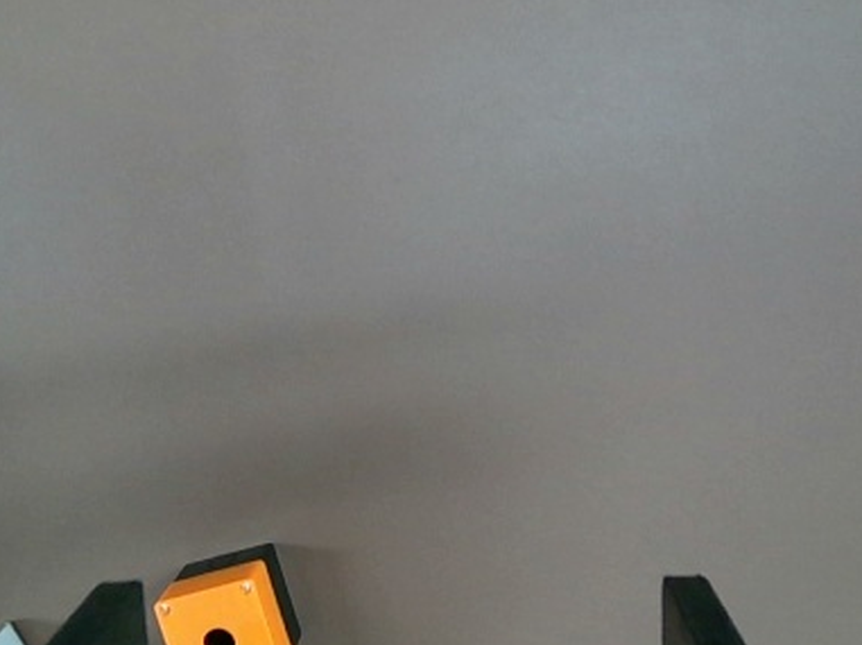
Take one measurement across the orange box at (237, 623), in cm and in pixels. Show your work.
Physical size ≈ 8.8 cm
Endpoints: (166, 644), (292, 608)
Size in the image = √((292 - 166)² + (644 - 608)²) = 131 px
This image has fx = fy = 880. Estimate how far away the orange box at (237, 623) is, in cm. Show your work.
Distance from the camera = focal length × physical size / size in the image = 880 × 8.8 / 131 = 59.1 cm
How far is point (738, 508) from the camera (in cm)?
64.0
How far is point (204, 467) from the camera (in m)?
0.644
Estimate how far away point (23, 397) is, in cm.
64.1
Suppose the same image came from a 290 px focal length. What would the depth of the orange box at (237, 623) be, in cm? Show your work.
Distance from the camera = focal length × physical size / size in the image = 290 × 8.8 / 131 = 19.5 cm
